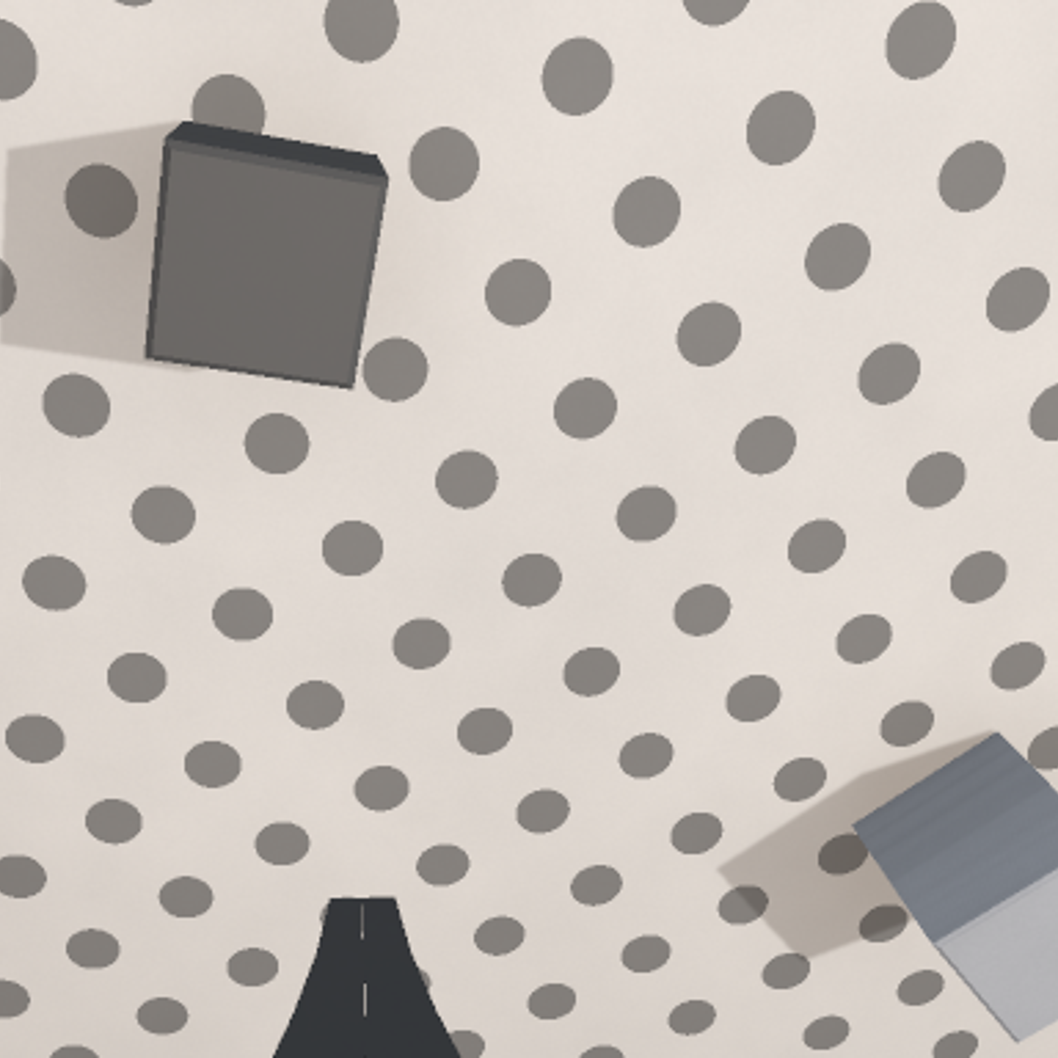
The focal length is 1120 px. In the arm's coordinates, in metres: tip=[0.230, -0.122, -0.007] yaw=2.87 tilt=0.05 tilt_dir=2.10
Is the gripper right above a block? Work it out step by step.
Block: pixel (263, 254)
Spot straight below the gripper: (339, 588)
Error right in the image ≈ -0.008 m
Error up in the image ≈ 0.064 m
Image right, in the arm's axes = (cos(yaw), sin(yaw)) = (cos(2.87), sin(2.87)) = (-0.963, 0.268)
Image up, in the arm's axes = (-sin(yaw), cos(yaw)) = (-0.268, -0.963)
Move = error right × image right + error up × image up = -0.008 × (-0.963, 0.268) + 0.064 × (-0.268, -0.963) = (-0.009, -0.064) m
Target = tip + move = (0.230, -0.122) + (-0.009, -0.064) = (0.221, -0.186) m
Length of the move = √((-0.009)² + (-0.064)²) = 0.065 m
Lined up (within 0.02 m)? 0.065 ≥ 0.02, so no
